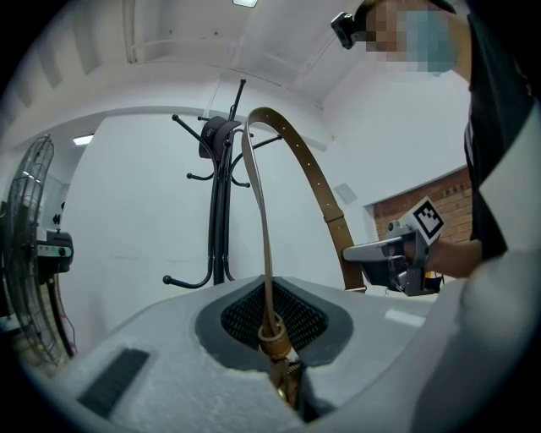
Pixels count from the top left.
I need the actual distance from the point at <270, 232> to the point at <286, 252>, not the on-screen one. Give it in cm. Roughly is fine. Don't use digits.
seventeen centimetres
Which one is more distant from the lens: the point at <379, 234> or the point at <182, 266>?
the point at <379, 234>
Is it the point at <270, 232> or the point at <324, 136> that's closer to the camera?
the point at <270, 232>
